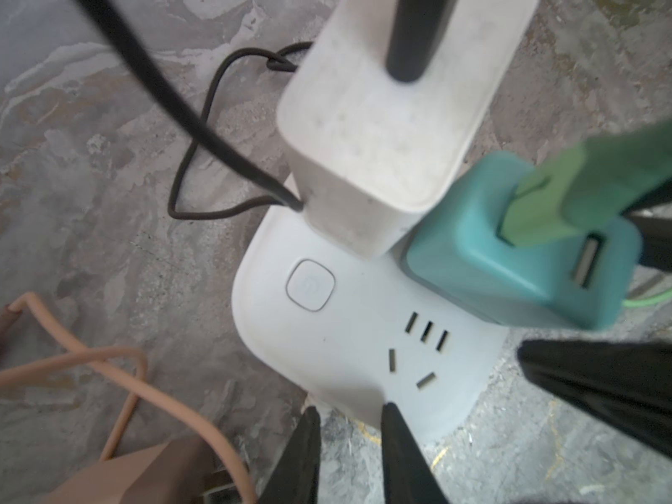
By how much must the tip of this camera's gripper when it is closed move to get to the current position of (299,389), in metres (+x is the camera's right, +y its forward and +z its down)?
(-0.020, 0.032, 0.004)

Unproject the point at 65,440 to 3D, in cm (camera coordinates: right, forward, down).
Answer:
(-11.0, 12.0, 7.2)

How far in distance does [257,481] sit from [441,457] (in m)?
0.080

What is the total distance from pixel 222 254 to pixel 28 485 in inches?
4.41

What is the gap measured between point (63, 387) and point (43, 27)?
15.5 cm

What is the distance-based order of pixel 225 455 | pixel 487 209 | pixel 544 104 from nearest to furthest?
pixel 487 209
pixel 225 455
pixel 544 104

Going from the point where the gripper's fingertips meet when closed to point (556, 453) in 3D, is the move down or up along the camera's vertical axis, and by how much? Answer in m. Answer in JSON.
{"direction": "down", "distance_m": 0.035}

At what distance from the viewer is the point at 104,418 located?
12.1cm

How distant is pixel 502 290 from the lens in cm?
5.9

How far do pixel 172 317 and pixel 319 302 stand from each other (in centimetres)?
7.4

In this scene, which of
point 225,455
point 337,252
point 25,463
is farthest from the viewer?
point 25,463

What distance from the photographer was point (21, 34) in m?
0.143

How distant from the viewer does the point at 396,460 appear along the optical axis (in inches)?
2.69

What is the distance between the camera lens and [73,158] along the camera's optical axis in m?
0.136

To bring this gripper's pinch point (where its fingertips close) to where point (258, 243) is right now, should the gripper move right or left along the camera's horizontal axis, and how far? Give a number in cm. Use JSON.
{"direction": "left", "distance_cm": 3.0}

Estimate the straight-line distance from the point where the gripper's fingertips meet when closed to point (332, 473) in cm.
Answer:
4.6

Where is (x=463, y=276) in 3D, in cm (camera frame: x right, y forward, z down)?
(3.0, 6.5, 0.5)

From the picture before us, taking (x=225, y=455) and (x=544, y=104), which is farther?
(x=544, y=104)

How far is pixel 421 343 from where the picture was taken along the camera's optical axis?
98 mm

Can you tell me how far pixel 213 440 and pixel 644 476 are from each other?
19.2 cm

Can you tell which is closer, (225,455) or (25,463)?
(225,455)

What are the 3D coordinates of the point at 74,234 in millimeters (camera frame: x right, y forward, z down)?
(-114, 131, -7)

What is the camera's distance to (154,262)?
0.428 feet

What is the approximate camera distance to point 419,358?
9.8cm

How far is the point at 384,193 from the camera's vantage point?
1.90 inches

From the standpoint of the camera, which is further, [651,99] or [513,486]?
[651,99]

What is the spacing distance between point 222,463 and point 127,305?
75 mm
